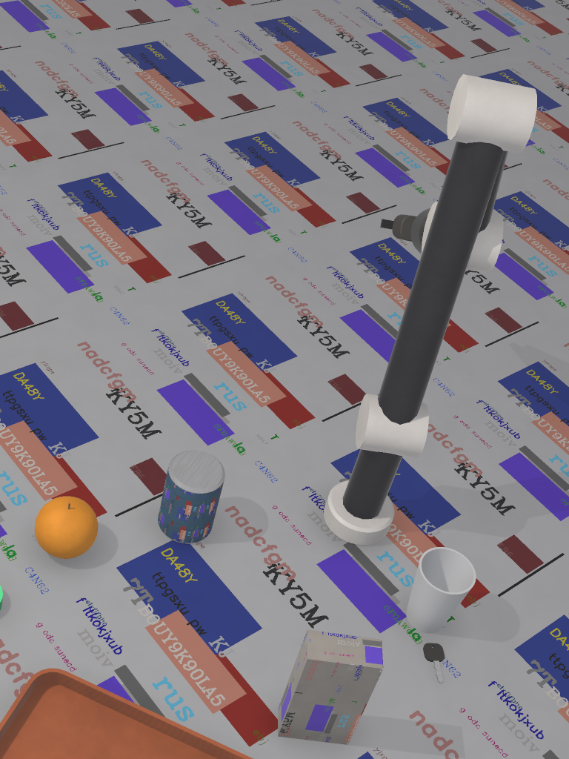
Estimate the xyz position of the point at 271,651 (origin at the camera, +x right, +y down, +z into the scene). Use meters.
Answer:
(-0.016, 0.339, 1.483)

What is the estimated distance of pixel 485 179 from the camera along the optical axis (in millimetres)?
1326

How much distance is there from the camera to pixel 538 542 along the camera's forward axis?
1.714 metres

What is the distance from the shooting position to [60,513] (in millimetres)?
1481

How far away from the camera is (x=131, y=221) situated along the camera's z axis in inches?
81.55

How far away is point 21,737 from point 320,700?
33.8 cm

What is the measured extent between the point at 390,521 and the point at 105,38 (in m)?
1.380

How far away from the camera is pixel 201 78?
2.482m

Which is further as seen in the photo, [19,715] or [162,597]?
[162,597]

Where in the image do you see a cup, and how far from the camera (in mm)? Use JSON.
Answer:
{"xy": [446, 577], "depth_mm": 1556}

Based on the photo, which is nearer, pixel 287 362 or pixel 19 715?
pixel 19 715

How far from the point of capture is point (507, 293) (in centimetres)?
214.7

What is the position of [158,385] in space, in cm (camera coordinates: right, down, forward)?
(-18.9, 0.8, 178.8)

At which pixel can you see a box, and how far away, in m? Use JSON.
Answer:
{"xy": [330, 687], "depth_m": 1.327}

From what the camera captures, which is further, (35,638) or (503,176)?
(503,176)

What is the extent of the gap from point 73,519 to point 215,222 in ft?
2.615

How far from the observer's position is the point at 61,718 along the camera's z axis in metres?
1.354

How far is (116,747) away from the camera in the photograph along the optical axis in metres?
1.343

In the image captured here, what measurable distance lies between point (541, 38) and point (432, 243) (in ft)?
5.915
